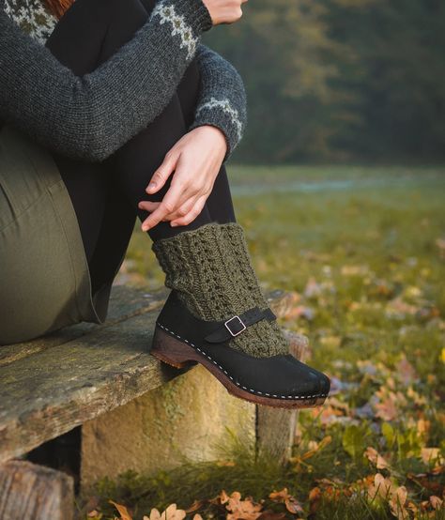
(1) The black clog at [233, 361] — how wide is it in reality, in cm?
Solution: 11.2 cm.
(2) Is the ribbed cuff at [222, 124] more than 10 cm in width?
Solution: Nope.
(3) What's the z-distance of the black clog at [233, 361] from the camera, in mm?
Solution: 1465 mm.
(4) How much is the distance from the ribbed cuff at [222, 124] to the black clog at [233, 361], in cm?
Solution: 33.8 cm.
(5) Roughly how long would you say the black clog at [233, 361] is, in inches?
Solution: 9.8 in.
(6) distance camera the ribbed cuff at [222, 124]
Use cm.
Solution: 154.2 cm.
